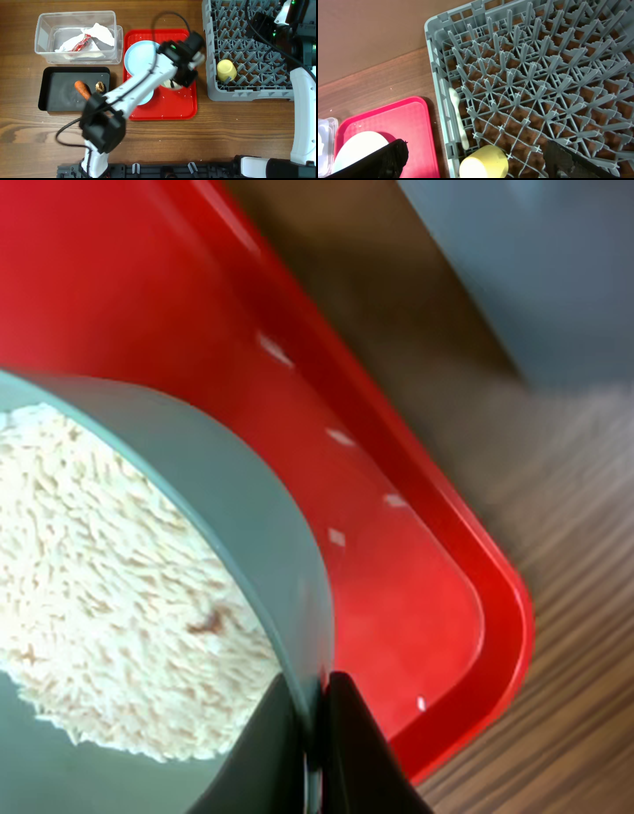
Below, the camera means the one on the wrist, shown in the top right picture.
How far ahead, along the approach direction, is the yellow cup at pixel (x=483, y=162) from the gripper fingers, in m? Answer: Around 0.13 m forward.
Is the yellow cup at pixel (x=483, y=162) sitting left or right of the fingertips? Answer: Right, that's it.
